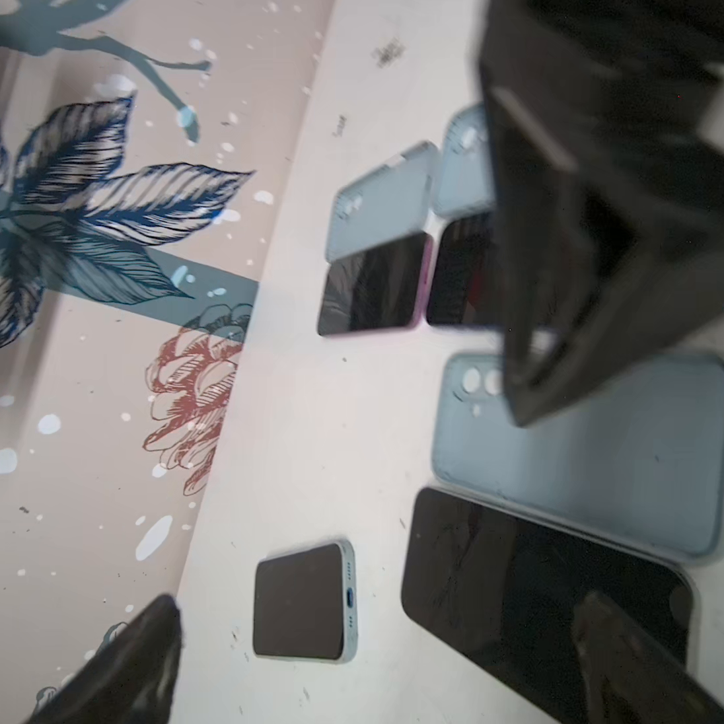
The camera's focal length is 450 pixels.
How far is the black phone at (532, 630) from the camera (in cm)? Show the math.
True span ≈ 7.1 cm
Opposite edges: (512, 690), (567, 534)
Span in the image = sqrt((567 - 512)^2 + (690 - 534)^2) = 165 px
Depth = focal length * true span / span in the image = 450 * 7.1 / 165 = 19.4 cm
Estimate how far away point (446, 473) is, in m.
0.272
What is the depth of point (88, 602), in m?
0.594
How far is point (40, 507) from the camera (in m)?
0.557
